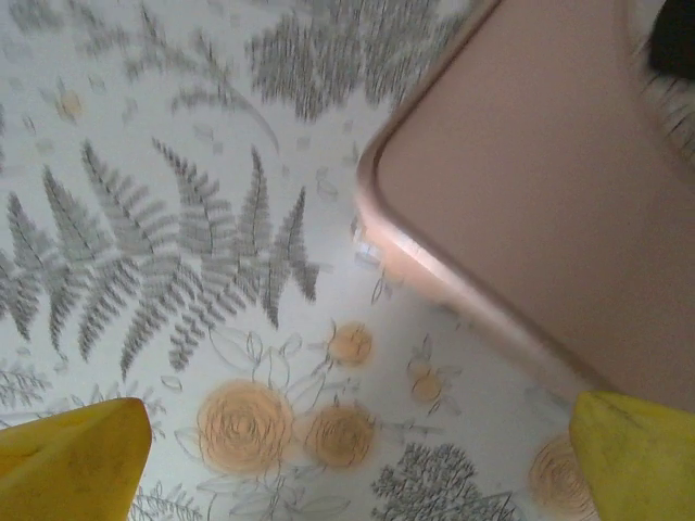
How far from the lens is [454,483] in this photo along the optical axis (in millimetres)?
185

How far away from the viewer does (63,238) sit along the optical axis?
18.0cm

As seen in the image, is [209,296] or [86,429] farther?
[209,296]

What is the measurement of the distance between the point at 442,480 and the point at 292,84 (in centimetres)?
18.8

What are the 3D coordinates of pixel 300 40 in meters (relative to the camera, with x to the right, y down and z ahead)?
(-0.023, -0.100, 0.191)

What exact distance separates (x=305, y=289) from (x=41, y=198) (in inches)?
4.74

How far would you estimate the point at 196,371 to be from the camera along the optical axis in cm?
18.0

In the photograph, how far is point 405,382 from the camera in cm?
18.6

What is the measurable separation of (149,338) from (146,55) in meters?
0.125

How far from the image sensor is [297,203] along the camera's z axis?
0.614 ft

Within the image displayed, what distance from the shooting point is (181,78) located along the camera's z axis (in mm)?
187

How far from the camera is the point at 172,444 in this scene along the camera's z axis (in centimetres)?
17.8

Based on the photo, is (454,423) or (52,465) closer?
(52,465)

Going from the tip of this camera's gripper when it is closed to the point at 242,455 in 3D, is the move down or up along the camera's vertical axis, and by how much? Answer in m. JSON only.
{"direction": "down", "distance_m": 0.049}

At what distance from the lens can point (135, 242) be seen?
0.597 feet

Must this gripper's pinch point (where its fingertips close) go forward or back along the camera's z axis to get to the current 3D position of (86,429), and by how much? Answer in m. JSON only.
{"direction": "back", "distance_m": 0.018}

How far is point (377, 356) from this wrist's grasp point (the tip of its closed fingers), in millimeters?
93

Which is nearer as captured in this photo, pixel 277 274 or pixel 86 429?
pixel 86 429

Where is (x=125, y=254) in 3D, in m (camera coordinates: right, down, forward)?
(-0.097, -0.003, 0.181)

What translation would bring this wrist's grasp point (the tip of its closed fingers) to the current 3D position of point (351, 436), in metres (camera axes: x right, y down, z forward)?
(-0.002, 0.042, 0.089)

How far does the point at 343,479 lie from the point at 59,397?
125mm

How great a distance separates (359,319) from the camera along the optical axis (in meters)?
0.186

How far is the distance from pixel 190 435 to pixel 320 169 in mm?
128

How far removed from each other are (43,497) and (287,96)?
16.8cm

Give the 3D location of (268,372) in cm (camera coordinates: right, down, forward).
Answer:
(-3.6, 4.8, 18.2)
